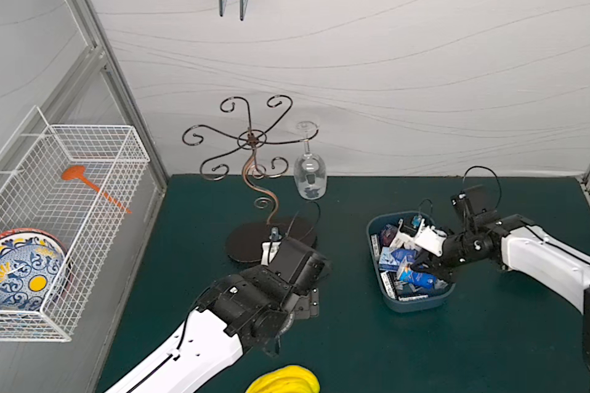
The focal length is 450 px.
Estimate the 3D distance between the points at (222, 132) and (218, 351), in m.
0.518
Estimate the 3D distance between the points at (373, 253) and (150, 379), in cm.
62.2
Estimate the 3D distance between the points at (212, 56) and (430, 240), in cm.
62.5
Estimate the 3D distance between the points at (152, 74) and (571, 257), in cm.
93.4
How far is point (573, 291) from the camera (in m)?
0.564
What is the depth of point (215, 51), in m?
0.983
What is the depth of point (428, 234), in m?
0.836
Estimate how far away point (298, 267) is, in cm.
56.9
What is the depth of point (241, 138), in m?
0.868
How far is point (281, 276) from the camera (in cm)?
57.3
